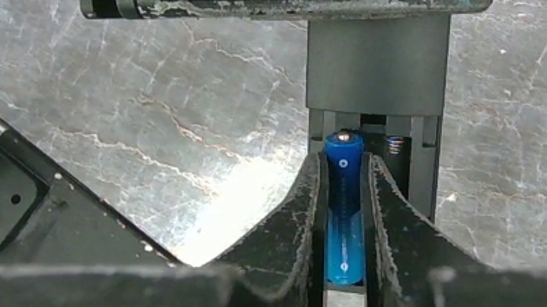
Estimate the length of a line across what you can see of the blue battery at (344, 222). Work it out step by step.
Physical size ≈ 3.9 cm
Opposite edges: (343, 132), (345, 285)
Apparent size = √((345 − 343)² + (285 − 132)²) = 153 px
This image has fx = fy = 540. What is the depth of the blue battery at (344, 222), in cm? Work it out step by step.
Depth = focal length × physical size / apparent size = 540 × 3.9 / 153 = 13.8 cm
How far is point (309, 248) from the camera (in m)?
0.09
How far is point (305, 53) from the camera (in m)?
0.35
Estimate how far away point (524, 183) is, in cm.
32.1
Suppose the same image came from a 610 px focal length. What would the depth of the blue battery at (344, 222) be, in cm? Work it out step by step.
Depth = focal length × physical size / apparent size = 610 × 3.9 / 153 = 15.5 cm
